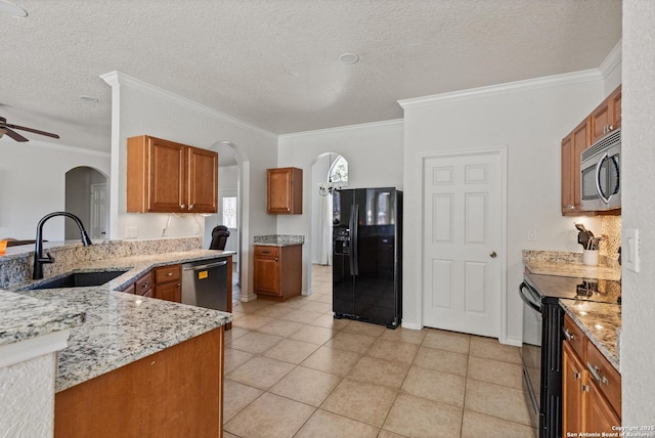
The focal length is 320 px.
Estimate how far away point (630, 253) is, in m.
0.879
